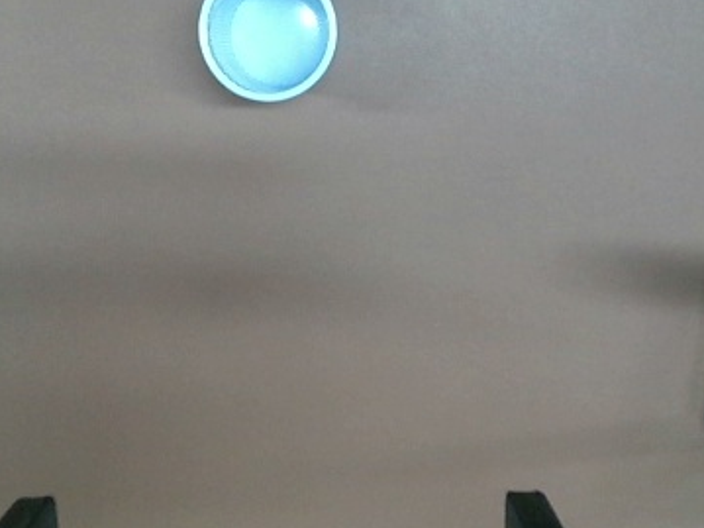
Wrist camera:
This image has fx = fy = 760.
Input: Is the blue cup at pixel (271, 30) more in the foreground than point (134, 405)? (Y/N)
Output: Y
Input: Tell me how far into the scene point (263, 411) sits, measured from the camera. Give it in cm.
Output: About 65.6 cm from the camera.
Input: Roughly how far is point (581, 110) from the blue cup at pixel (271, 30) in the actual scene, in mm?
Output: They're about 249 mm apart.
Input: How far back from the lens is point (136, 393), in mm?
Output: Point (136, 393) sits about 649 mm away.
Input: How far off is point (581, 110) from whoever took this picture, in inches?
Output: Its depth is about 23.5 in.
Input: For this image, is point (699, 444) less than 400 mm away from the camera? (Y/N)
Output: N
